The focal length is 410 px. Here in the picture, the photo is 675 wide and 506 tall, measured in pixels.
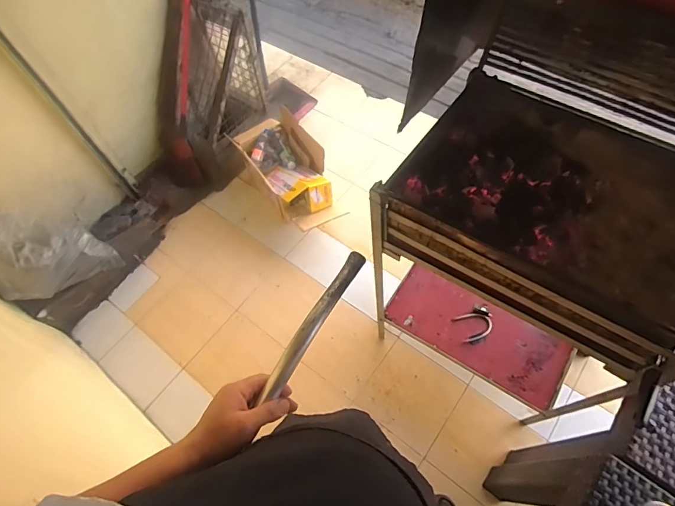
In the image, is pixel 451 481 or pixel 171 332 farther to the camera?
pixel 171 332

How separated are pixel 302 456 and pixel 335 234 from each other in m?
1.423

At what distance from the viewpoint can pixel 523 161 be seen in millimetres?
886

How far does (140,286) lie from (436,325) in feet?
3.765

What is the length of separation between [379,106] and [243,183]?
0.841 meters

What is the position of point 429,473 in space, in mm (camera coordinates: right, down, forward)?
(295, 711, 1320)

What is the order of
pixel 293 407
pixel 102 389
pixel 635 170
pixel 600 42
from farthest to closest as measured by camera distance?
pixel 102 389 > pixel 635 170 > pixel 600 42 > pixel 293 407

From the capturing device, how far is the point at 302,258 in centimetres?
172.9

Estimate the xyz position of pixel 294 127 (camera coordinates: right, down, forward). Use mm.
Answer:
(-186, -537, 1752)

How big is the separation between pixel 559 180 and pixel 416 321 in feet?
2.131

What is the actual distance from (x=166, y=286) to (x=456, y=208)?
1.264 meters

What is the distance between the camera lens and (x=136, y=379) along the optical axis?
4.717 ft

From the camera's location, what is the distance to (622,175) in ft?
2.760

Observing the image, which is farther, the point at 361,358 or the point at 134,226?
the point at 134,226

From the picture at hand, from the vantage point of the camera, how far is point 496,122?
35.50 inches

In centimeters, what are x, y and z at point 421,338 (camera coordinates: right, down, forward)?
(27.3, 27.9, 133.4)

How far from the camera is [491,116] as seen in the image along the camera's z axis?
90.3 cm

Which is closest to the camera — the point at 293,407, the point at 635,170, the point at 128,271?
the point at 293,407

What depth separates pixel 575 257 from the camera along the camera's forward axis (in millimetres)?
780

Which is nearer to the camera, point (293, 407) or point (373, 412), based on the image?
point (293, 407)

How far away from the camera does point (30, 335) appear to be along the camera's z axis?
1194mm

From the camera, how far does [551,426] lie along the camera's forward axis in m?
1.356

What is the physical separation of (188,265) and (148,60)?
0.882m
